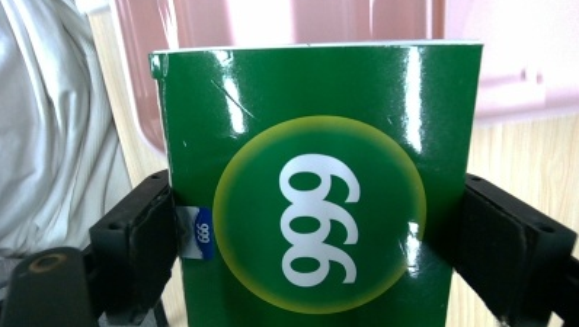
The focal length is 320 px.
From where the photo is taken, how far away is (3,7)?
0.896 ft

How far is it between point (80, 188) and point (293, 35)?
294 mm

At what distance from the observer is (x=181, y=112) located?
73 mm

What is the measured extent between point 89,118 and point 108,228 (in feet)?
1.12

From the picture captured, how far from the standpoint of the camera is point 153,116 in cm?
28.1

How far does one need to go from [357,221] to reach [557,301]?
42 millimetres

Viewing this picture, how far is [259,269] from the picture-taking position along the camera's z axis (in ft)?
0.27

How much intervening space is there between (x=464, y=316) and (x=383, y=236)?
1.224ft

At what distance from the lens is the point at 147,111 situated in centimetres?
27.9

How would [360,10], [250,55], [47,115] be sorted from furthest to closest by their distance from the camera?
[47,115] → [360,10] → [250,55]

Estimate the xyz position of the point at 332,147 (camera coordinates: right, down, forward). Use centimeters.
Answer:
(1.0, -0.4, 7.4)

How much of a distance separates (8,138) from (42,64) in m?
0.08

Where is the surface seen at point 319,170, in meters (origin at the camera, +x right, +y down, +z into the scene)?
(0.007, 0.002, 0.076)

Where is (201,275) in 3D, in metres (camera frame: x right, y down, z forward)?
(-0.024, 0.030, 0.084)

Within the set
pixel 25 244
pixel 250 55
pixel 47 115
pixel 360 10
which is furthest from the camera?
pixel 25 244

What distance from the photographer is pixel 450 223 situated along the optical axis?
0.08 metres

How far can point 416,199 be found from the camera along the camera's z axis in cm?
7.7

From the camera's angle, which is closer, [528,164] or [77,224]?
[528,164]

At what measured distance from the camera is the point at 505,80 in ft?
0.99

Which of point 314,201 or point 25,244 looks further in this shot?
point 25,244

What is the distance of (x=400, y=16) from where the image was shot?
27.8cm

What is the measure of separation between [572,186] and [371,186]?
377mm

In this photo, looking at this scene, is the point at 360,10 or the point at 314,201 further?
the point at 360,10
